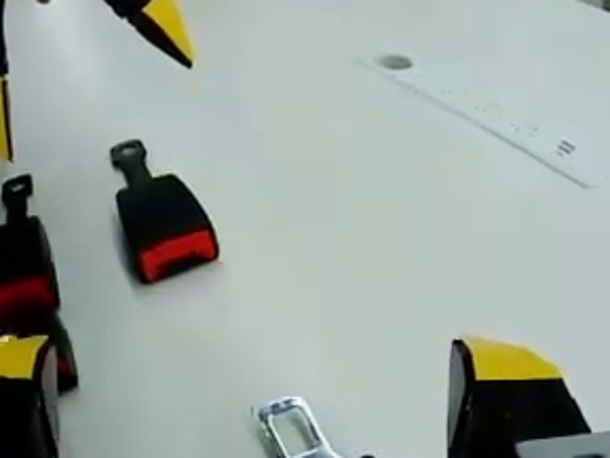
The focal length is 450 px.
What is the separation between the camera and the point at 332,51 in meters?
0.49

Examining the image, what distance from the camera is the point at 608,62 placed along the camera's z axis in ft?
1.63

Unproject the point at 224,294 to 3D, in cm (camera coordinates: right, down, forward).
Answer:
(-4.4, 3.7, 24.7)

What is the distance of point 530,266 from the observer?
25.6cm

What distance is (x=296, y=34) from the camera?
534 mm

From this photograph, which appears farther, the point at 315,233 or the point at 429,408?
the point at 315,233

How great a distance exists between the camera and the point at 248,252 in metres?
0.27

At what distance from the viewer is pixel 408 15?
1.938 ft

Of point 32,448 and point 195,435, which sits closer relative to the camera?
point 32,448

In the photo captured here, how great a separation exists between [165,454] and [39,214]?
0.683ft

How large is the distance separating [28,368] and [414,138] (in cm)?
33.2

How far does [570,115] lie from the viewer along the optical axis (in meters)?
0.39

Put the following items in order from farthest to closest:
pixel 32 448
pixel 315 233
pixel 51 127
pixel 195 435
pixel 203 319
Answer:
pixel 51 127, pixel 315 233, pixel 203 319, pixel 195 435, pixel 32 448

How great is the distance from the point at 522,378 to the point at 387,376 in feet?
0.41

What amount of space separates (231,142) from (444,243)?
18.9cm

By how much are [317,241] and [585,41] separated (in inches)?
23.03

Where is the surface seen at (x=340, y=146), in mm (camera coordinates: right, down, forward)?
(29, -65, 352)

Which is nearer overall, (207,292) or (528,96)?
(207,292)

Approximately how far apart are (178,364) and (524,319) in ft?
0.61

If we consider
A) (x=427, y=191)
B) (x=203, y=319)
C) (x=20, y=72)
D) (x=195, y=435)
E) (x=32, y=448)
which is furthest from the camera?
(x=20, y=72)

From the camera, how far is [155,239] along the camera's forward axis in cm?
23.8

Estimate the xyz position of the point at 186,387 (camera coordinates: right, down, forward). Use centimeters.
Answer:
(-5.4, 7.9, 20.5)

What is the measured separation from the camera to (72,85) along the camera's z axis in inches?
17.70
